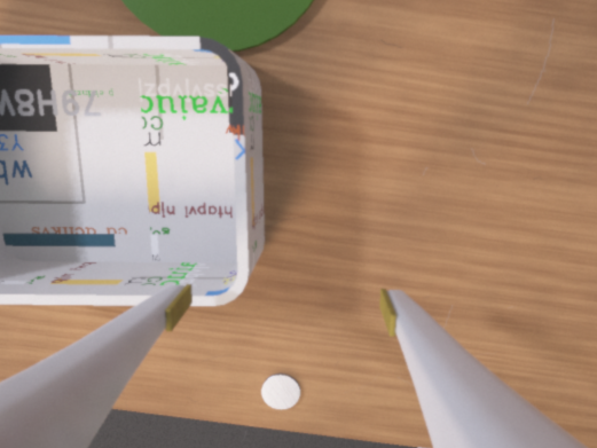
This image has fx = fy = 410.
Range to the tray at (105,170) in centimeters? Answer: 19.7
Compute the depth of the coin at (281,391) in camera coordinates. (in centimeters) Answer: 22.1
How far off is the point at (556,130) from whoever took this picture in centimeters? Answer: 18.1
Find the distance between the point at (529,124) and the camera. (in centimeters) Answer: 18.1
